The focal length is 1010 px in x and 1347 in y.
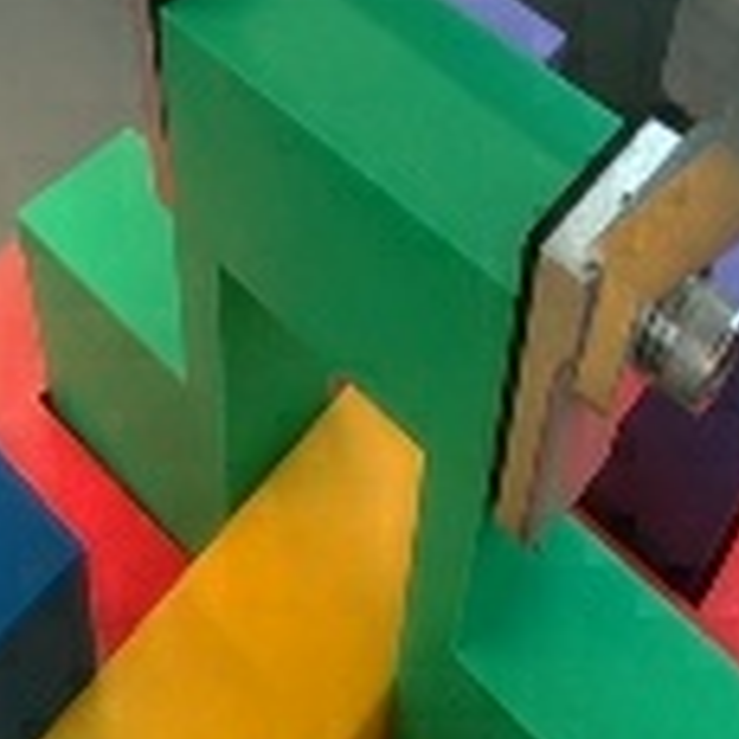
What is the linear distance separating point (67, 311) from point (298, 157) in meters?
0.09

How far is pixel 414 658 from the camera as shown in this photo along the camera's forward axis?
15.8 cm

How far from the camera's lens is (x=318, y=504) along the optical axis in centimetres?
18.3

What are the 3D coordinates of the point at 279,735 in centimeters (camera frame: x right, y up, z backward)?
(-1.5, -4.5, -15.8)

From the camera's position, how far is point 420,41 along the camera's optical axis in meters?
0.14

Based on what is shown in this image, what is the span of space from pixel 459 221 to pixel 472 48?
27 millimetres

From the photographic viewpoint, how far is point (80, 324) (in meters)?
0.19

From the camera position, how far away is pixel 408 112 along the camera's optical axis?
0.13 meters

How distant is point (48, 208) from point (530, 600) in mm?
109

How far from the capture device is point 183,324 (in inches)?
6.56

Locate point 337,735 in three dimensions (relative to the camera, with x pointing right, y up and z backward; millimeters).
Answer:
(-5, -45, -160)

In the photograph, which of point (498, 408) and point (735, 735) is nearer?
point (498, 408)

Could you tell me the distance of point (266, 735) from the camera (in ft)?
0.52

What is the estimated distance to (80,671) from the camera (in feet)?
0.51

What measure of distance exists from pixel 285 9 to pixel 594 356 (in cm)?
5.7

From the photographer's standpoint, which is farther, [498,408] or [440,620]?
[440,620]

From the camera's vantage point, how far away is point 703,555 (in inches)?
8.46

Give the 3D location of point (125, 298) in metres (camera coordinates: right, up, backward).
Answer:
(-0.045, 0.010, -0.185)

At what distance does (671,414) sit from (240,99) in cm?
11.2
